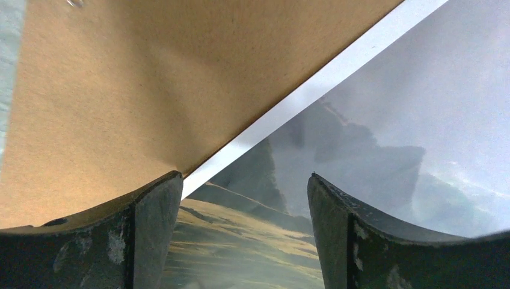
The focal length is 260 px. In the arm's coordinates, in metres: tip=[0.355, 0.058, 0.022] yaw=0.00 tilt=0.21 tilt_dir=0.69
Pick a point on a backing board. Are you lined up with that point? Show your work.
Backing board: pixel (120, 90)
Going straight down, the gripper lands at: (241, 162)
Error right in the picture ≈ -0.052 m
Error up in the picture ≈ 0.055 m
Picture right, in the arm's axes = (cos(yaw), sin(yaw)) = (cos(0.00), sin(0.00)) = (1.000, 0.000)
Picture up, in the arm's axes = (-sin(yaw), cos(yaw)) = (0.000, 1.000)
Move = error right × picture right + error up × picture up = -0.052 × (1.000, 0.000) + 0.055 × (0.000, 1.000) = (-0.052, 0.055) m
New position = tip + move = (0.355, 0.058) + (-0.052, 0.055) = (0.303, 0.113) m
Distance to move = √((-0.052)² + 0.055²) = 0.076 m
Lined up (within 0.02 m)? 0.076 ≥ 0.02, so no
